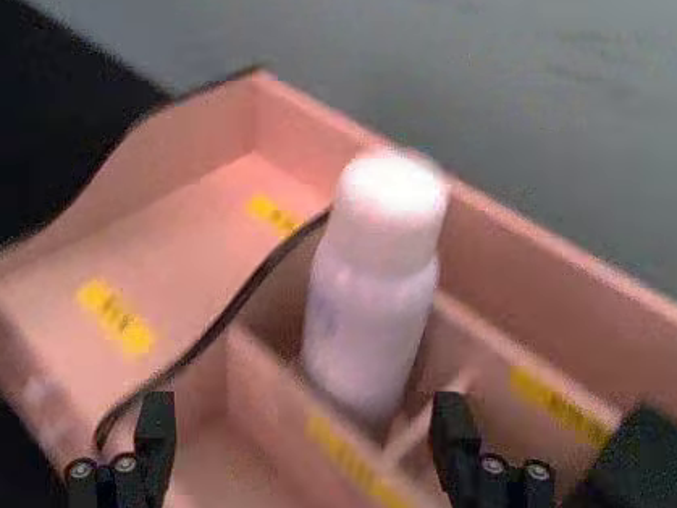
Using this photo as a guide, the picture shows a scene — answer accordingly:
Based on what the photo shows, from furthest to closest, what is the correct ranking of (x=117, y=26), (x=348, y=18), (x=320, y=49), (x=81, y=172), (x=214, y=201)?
(x=117, y=26) → (x=81, y=172) → (x=320, y=49) → (x=348, y=18) → (x=214, y=201)

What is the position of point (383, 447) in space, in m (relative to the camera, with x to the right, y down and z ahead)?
(0.018, 0.082, 0.279)

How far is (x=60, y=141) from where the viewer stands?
1.681 ft

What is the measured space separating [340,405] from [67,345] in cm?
12.2

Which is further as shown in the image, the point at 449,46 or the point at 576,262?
the point at 449,46

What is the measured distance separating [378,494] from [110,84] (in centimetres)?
49.3

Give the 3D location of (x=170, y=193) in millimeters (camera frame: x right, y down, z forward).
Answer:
(-95, -34, 350)

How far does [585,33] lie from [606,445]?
209mm

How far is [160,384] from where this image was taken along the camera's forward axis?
24.6 cm

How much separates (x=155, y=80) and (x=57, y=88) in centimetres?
9.4

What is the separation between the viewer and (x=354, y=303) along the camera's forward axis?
0.213 meters

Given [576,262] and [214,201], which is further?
[214,201]

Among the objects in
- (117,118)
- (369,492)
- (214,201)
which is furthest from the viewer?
(117,118)

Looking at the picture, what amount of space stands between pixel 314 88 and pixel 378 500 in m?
0.312

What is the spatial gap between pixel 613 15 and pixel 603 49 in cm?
1.7

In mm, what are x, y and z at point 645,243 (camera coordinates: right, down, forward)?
(162, -6, 355)

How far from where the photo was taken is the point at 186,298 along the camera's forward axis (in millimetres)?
297

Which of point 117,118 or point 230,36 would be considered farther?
point 117,118

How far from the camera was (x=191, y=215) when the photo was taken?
1.112 ft

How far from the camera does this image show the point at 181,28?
0.535 metres

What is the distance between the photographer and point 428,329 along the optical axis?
0.875ft

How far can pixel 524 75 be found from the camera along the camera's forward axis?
0.349 metres

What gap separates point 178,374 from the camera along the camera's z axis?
0.821 ft
